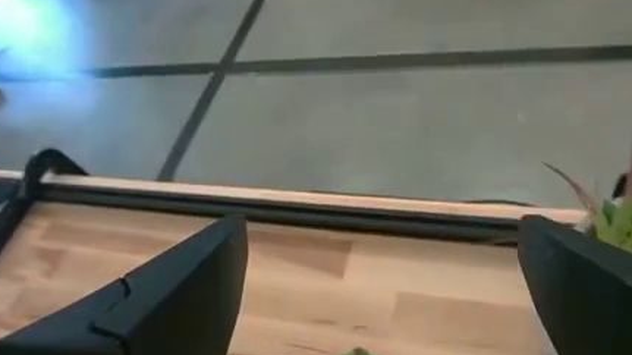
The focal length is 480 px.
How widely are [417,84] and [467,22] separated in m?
0.410

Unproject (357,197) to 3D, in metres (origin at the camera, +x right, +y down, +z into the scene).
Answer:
(0.044, 0.020, 0.500)

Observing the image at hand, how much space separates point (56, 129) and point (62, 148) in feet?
0.540

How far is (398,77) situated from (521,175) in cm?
65.9

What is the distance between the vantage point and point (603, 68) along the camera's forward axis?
161.6 centimetres

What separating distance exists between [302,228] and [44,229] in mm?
352

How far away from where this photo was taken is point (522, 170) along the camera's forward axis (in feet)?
4.874

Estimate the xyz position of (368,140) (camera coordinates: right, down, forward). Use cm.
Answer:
(19.6, -13.9, 174.8)

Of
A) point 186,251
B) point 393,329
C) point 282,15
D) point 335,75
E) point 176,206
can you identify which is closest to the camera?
point 186,251

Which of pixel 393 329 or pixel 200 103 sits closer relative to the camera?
pixel 393 329

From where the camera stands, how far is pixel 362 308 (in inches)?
17.17

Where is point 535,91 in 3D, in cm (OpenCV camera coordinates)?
(79.0, -30.7, 164.6)

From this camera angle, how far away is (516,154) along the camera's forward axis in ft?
5.002

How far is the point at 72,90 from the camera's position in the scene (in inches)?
99.75

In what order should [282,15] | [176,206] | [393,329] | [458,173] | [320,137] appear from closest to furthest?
[393,329] → [176,206] → [458,173] → [320,137] → [282,15]

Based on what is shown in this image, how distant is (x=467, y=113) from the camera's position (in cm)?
168.0

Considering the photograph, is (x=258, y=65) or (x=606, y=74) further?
(x=258, y=65)

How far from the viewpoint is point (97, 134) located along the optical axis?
2.249 meters

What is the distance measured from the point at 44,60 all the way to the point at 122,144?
1104mm

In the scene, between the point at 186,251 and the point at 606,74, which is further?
the point at 606,74

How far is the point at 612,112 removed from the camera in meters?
1.505

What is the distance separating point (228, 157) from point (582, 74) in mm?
1361

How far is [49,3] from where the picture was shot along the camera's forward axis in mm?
3258
